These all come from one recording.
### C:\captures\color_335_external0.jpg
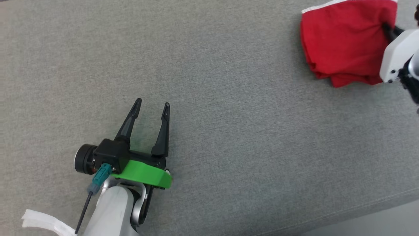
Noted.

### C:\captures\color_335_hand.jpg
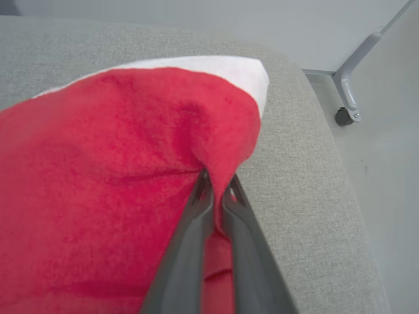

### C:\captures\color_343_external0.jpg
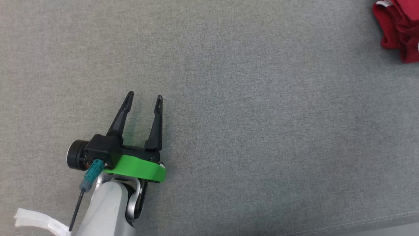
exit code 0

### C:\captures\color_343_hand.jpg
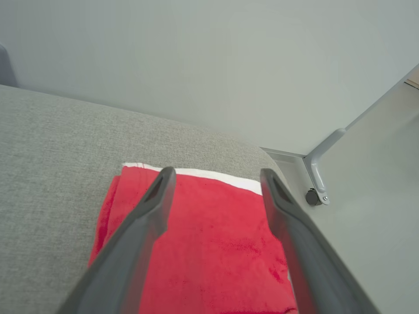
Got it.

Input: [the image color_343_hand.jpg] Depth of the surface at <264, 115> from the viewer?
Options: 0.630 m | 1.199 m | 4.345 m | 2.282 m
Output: 0.630 m
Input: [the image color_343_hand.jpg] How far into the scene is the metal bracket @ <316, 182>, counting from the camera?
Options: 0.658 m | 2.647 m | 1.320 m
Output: 0.658 m
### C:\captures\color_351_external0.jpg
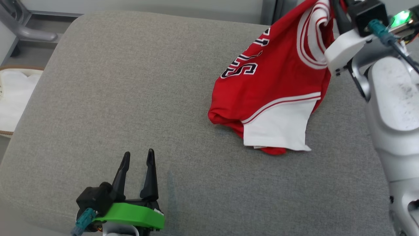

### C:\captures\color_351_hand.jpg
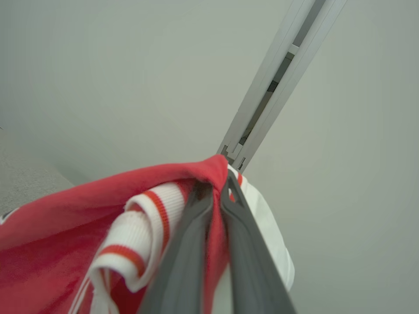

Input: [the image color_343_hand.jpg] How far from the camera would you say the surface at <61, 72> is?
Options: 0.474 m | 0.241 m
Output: 0.474 m
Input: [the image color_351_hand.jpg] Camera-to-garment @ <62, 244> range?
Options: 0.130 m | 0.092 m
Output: 0.130 m
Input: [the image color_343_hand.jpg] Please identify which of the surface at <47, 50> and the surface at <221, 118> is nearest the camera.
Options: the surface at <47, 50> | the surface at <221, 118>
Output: the surface at <47, 50>
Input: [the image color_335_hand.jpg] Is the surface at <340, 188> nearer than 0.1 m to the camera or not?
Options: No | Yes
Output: No
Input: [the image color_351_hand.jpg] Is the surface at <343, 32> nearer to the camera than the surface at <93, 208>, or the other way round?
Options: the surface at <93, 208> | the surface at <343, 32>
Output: the surface at <93, 208>
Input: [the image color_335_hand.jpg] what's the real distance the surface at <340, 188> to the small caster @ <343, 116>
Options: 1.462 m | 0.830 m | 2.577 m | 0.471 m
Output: 0.471 m
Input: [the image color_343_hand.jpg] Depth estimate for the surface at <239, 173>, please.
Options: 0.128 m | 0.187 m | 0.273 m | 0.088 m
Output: 0.273 m
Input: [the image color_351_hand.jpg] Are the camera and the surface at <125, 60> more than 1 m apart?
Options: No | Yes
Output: No
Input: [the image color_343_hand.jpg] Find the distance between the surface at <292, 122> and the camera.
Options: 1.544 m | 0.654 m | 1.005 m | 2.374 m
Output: 0.654 m
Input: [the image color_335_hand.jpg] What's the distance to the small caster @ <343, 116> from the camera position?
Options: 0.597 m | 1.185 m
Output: 0.597 m
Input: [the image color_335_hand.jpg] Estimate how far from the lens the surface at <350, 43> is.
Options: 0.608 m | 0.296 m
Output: 0.608 m
